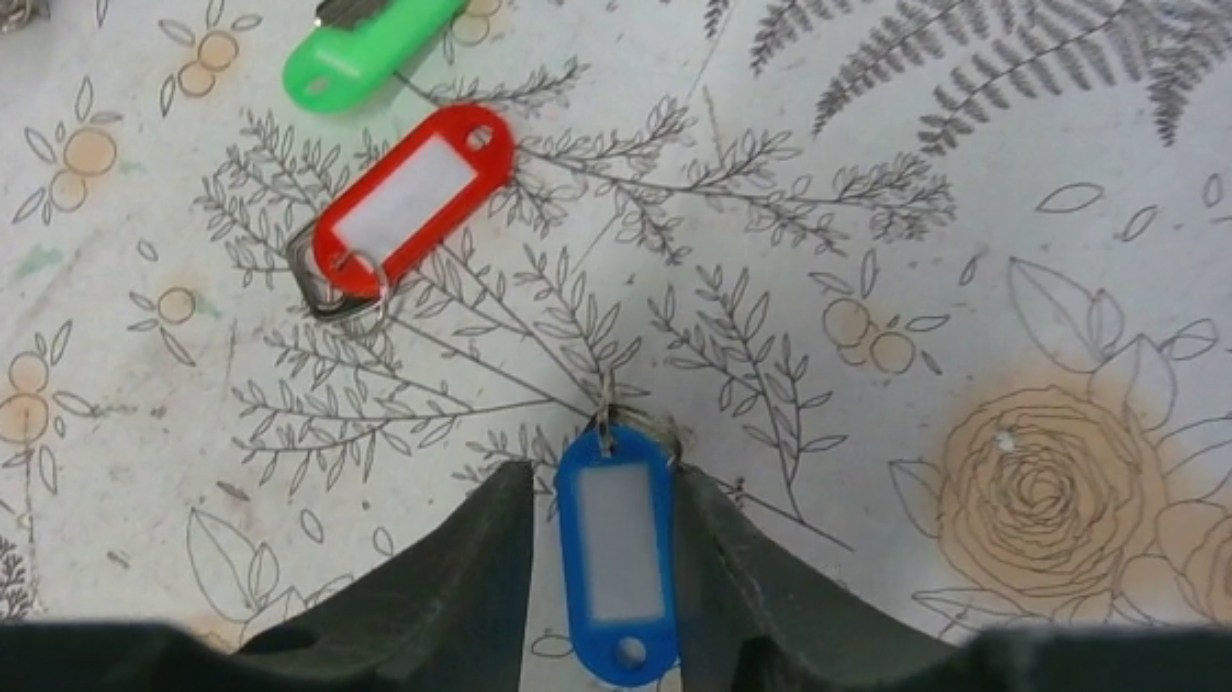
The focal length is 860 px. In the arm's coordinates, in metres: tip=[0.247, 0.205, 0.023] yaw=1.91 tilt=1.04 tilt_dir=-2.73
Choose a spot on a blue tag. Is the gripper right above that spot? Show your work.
Blue tag: at (611, 490)
Where the gripper would land: (611, 492)
Gap right in the image ≈ 0.000 m
Gap up in the image ≈ 0.001 m
Image right, in the arm's axes = (cos(yaw), sin(yaw)) = (cos(1.91), sin(1.91)) = (-0.333, 0.943)
Image up, in the arm's axes = (-sin(yaw), cos(yaw)) = (-0.943, -0.333)
Move = gap right × image right + gap up × image up = 0.000 × (-0.333, 0.943) + 0.001 × (-0.943, -0.333) = (-0.001, 0.000) m
New position = tip + move = (0.247, 0.205) + (-0.001, 0.000) = (0.246, 0.205) m
Length of the move = √((-0.001)² + 0.000²) = 0.001 m
Lined up (within 0.02 m)? 0.001 < 0.02, so yes
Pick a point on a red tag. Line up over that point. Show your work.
Red tag: at (455, 157)
Where the gripper would land: (611, 492)
Gap right in the image ≈ -0.031 m
Gap up in the image ≈ 0.068 m
Image right, in the arm's axes = (cos(yaw), sin(yaw)) = (cos(1.91), sin(1.91)) = (-0.333, 0.943)
Image up, in the arm's axes = (-sin(yaw), cos(yaw)) = (-0.943, -0.333)
Move = gap right × image right + gap up × image up = -0.031 × (-0.333, 0.943) + 0.068 × (-0.943, -0.333) = (-0.054, -0.052) m
New position = tip + move = (0.247, 0.205) + (-0.054, -0.052) = (0.193, 0.153) m
Length of the move = √((-0.054)² + (-0.052)²) = 0.075 m
Lined up to begin with (within 0.02 m)? 0.075 ≥ 0.02, so no
